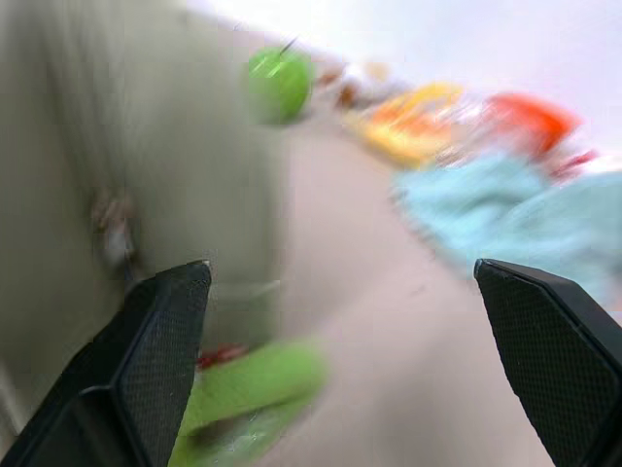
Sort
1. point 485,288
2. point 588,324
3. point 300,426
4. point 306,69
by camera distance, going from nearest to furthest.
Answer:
point 588,324
point 485,288
point 300,426
point 306,69

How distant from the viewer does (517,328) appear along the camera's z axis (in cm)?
8.2

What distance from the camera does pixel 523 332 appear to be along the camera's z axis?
8.0 centimetres

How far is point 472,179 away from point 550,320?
0.972 feet

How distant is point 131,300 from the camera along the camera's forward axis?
0.07m

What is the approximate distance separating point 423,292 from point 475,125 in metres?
0.23

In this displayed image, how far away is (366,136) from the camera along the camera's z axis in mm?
385

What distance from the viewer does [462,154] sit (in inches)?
14.28

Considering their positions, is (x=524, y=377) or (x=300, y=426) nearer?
(x=524, y=377)

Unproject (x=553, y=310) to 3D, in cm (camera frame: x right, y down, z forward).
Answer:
(4.5, 1.4, 6.9)

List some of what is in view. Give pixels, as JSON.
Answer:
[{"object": "single green plush keychain", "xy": [258, 390]}]

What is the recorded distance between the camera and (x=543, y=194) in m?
0.30

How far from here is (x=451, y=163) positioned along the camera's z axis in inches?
14.00

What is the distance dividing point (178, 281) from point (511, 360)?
0.246ft

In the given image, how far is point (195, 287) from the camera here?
0.09 m

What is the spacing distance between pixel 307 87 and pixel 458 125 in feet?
0.54

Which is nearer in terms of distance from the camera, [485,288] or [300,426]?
[485,288]

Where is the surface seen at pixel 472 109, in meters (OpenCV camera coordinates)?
(0.169, -0.126, 0.386)
